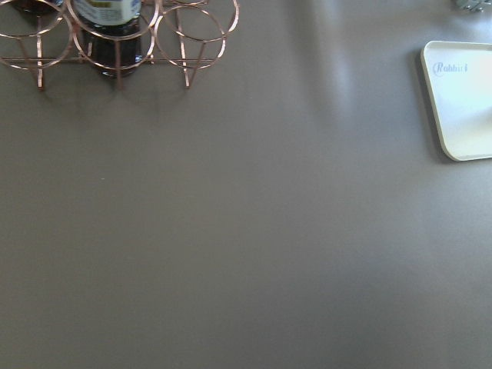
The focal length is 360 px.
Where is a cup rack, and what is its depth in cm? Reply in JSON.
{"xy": [197, 63], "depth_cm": 46.9}
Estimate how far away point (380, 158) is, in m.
0.55
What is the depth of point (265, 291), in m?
0.45
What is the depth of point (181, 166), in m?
0.45
